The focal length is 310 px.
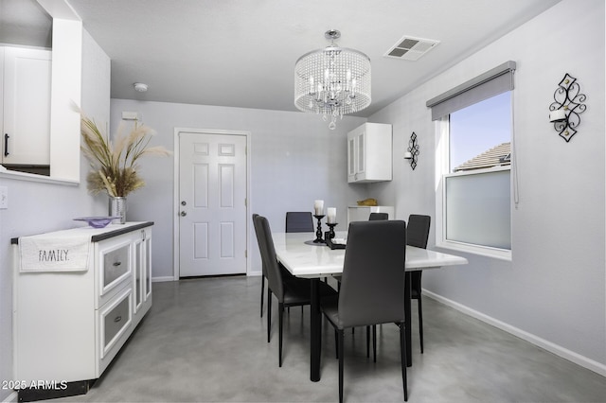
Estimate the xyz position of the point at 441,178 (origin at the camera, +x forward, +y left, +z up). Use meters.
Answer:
(3.42, -1.55, 0.26)

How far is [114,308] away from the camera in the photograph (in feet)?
6.44

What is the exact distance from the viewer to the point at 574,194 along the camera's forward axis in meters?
2.08

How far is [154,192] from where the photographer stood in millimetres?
4254

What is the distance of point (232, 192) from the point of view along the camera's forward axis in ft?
14.9

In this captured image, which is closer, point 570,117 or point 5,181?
point 5,181

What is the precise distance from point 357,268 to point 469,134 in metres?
2.36

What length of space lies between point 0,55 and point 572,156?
4.36 m

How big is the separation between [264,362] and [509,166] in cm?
250

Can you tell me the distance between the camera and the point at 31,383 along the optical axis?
1.64 meters

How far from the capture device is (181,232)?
4.36 m

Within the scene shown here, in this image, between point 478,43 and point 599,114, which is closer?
point 599,114

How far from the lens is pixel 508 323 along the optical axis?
8.39ft

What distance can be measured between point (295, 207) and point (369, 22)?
2.88m

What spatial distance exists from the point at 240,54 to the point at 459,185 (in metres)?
2.58

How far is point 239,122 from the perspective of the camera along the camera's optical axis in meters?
4.57

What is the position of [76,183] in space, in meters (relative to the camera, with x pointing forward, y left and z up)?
(2.28, 1.69, 0.14)

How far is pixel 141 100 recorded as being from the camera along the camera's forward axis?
4.24 m

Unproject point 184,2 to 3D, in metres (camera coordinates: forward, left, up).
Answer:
(2.17, 0.84, 1.41)

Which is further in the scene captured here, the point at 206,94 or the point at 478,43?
the point at 206,94

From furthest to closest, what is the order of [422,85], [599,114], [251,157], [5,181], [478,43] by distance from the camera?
[251,157] > [422,85] > [478,43] > [599,114] > [5,181]

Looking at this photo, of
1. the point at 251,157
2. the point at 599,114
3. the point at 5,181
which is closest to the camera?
the point at 5,181

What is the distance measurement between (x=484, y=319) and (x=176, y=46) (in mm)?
3745
